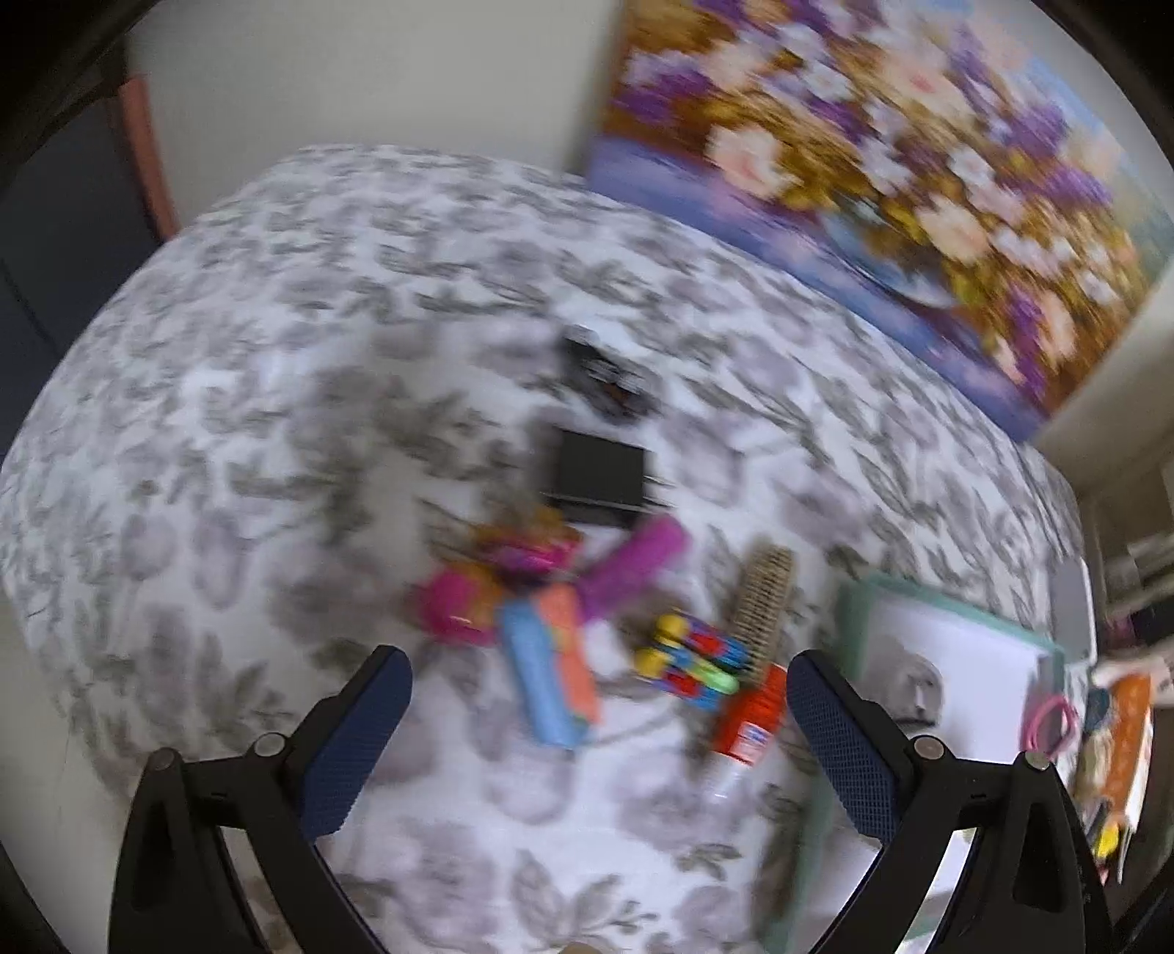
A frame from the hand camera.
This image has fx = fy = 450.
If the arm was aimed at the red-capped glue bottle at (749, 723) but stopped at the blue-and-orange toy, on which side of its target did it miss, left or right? left
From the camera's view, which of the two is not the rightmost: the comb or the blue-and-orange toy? the blue-and-orange toy
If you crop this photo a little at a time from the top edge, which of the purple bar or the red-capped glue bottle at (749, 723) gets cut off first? the purple bar
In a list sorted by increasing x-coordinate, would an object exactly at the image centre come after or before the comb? before
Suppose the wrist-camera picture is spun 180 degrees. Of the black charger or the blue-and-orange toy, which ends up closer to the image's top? the blue-and-orange toy
